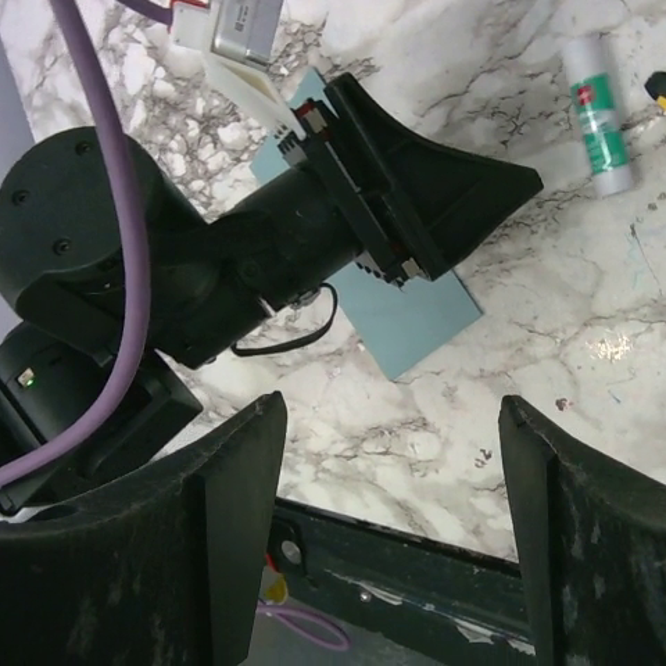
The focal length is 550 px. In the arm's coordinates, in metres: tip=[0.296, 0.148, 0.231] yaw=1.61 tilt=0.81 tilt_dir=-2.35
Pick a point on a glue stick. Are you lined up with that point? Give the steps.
Glue stick: pixel (582, 54)
Where the gripper would land if lowered vertically: (623, 273)
Gap right in the image ≈ -0.030 m
Gap up in the image ≈ 0.118 m
Image right, in the arm's axes = (cos(yaw), sin(yaw)) = (cos(1.61), sin(1.61)) = (-0.039, 0.999)
Image up, in the arm's axes = (-sin(yaw), cos(yaw)) = (-0.999, -0.039)
Move = gap right × image right + gap up × image up = -0.030 × (-0.039, 0.999) + 0.118 × (-0.999, -0.039) = (-0.117, -0.035) m
Goal = tip + move = (0.296, 0.148) + (-0.117, -0.035) = (0.179, 0.113) m
Distance to move = √((-0.117)² + (-0.035)²) = 0.122 m
Lined up (within 0.02 m)? 0.122 ≥ 0.02, so no
